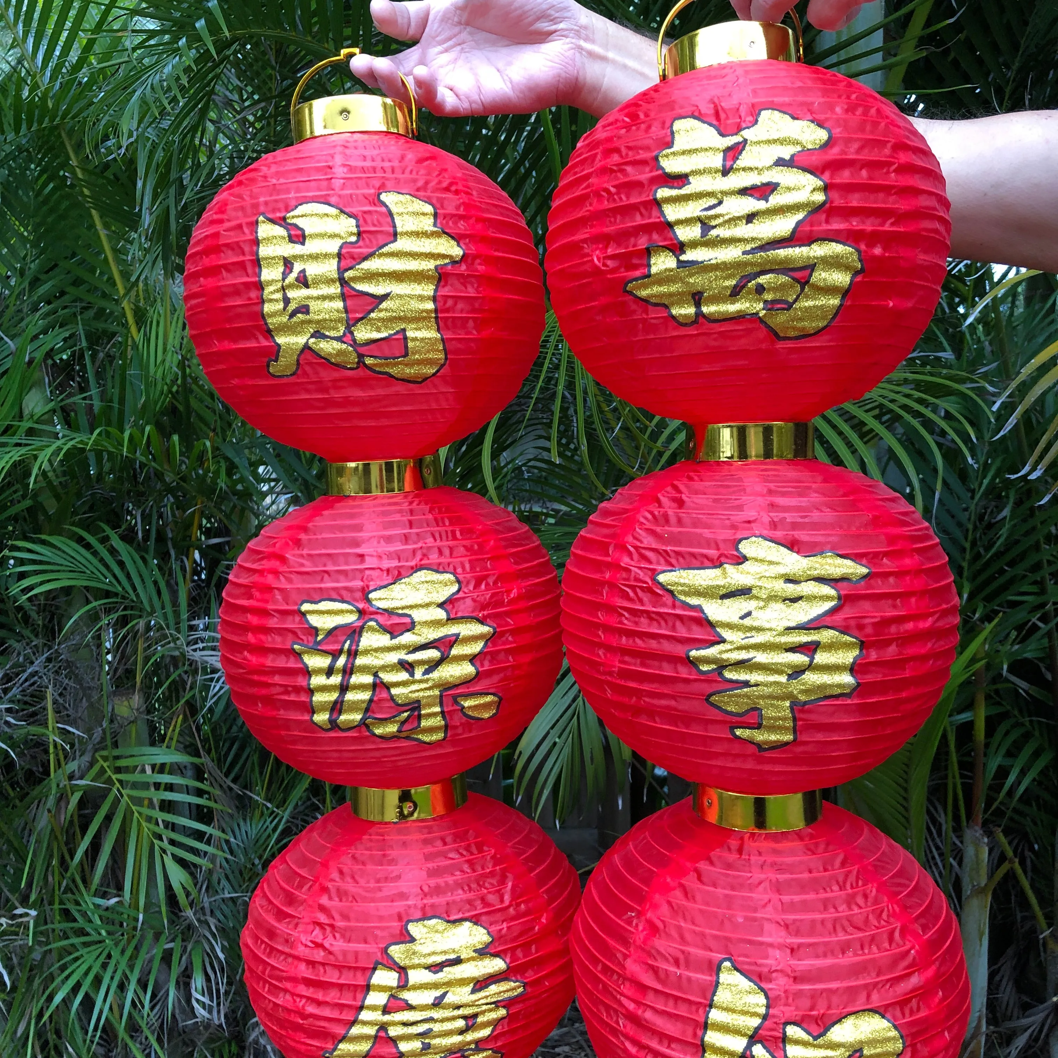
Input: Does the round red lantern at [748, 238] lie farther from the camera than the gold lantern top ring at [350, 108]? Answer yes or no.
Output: no
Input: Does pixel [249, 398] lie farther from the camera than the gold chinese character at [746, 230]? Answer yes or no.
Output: yes
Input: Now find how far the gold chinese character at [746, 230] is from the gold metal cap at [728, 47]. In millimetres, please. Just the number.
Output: 137
